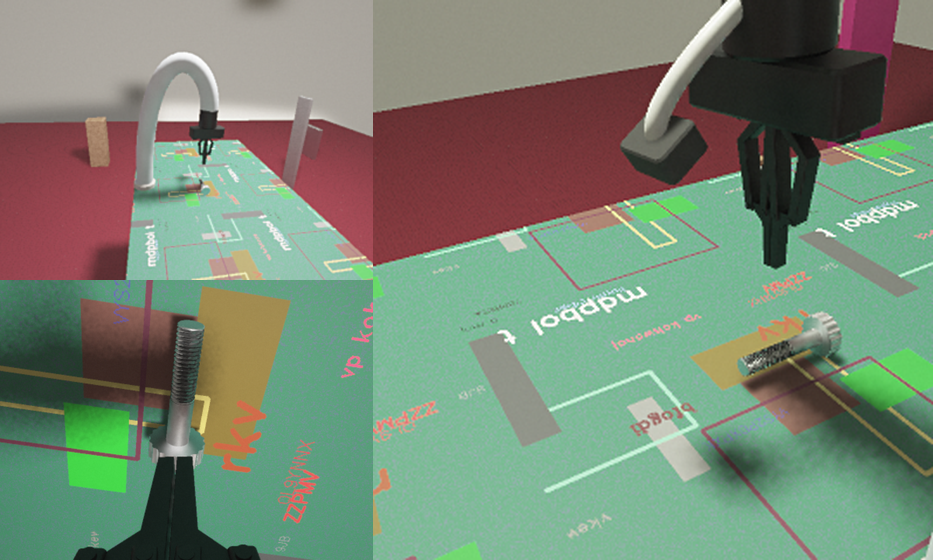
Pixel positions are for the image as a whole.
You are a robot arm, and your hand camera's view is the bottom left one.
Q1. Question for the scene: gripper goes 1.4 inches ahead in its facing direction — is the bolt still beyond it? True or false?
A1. True.

